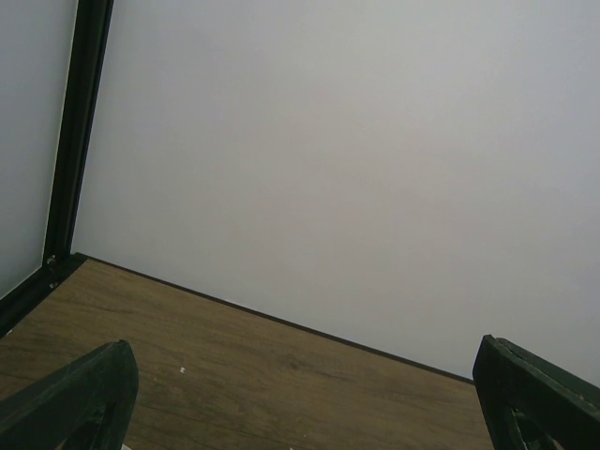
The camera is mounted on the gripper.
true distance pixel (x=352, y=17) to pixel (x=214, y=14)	192mm.
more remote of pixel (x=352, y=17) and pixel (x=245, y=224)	Pixel (x=245, y=224).
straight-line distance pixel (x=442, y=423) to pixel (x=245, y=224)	468mm.
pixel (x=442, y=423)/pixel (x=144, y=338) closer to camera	Pixel (x=144, y=338).
